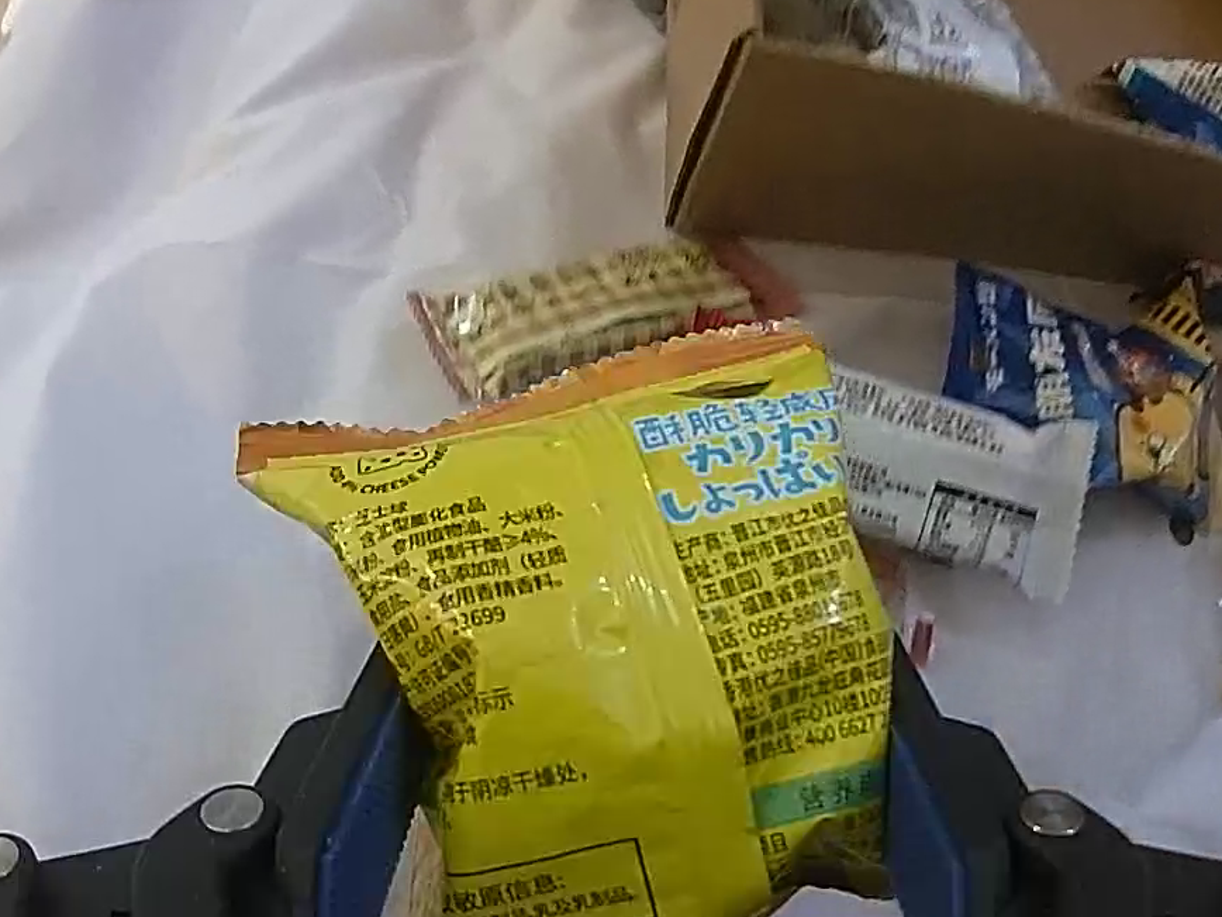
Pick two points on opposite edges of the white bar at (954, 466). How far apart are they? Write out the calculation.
Actual span: about 3.7 cm
Edge pixels: (931, 561), (969, 405)
Span in pixels = sqrt((969 - 931)^2 + (561 - 405)^2) = 161 px
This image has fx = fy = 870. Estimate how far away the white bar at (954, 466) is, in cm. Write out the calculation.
Depth = focal length * actual span / span in pixels = 870 * 3.7 / 161 = 20.0 cm
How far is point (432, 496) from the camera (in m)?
0.100
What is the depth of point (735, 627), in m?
0.092
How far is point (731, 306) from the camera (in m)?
0.219
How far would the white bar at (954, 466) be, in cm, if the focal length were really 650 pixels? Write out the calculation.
Depth = focal length * actual span / span in pixels = 650 * 3.7 / 161 = 14.9 cm
